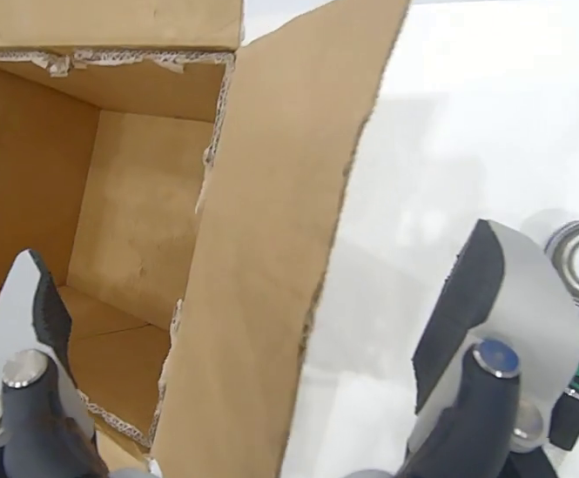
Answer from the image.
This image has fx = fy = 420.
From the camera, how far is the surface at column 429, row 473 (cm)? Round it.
Looks like 7 cm.

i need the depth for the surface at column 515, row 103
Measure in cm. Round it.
The depth is 30 cm.

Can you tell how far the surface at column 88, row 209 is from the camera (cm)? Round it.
It's roughly 48 cm from the lens.

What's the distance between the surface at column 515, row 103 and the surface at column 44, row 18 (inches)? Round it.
Looks like 14 in.

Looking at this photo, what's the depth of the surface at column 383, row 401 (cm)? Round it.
34 cm from the camera.

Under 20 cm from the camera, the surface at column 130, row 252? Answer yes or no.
no

